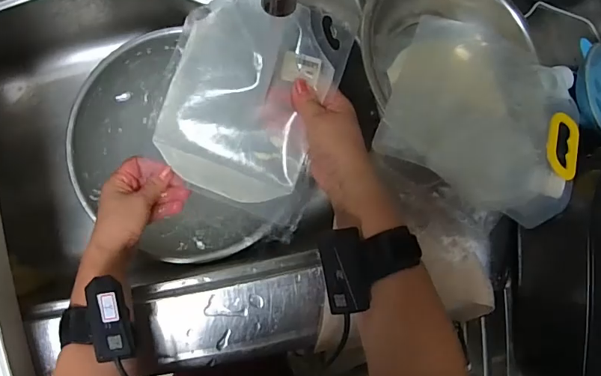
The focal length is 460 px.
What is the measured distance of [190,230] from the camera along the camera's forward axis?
57.4 centimetres

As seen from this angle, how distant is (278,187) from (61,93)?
0.41 m

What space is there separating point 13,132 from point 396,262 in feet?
1.99

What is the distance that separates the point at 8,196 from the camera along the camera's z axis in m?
0.62

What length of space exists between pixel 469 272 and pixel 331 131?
10.15 inches

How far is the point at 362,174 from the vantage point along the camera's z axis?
1.412 feet

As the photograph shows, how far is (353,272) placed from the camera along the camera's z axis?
36.8 cm

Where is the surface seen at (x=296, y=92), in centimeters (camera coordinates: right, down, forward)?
(-0.2, -9.5, 45.6)

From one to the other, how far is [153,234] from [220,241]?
88 millimetres

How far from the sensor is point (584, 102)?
21.73 inches

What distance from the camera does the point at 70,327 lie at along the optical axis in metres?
0.36

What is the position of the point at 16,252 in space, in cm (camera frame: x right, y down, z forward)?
(-43.8, 9.8, 61.5)

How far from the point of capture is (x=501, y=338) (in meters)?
0.57

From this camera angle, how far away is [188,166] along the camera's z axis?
1.580 feet

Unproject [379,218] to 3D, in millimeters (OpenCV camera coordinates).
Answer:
(75, 28, 433)

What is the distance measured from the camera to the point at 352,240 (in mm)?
377
